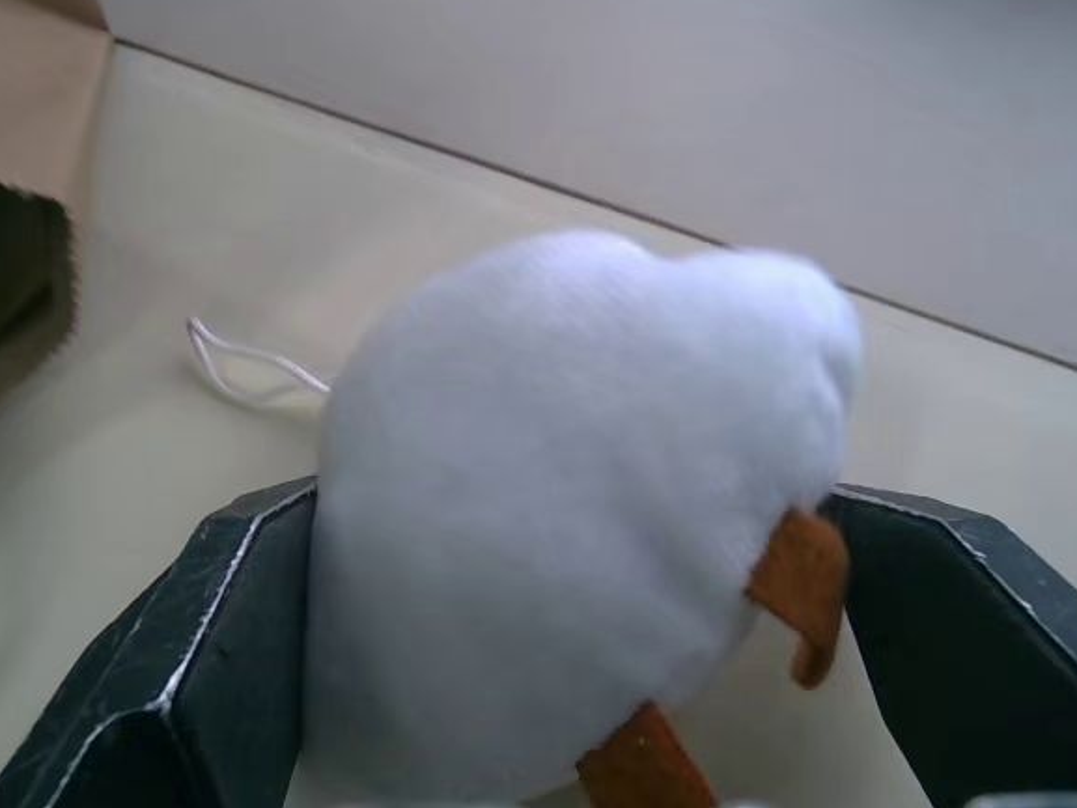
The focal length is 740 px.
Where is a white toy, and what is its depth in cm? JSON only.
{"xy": [568, 476], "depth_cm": 7.8}
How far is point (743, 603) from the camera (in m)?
0.079
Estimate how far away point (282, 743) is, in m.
0.074
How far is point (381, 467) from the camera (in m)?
0.083
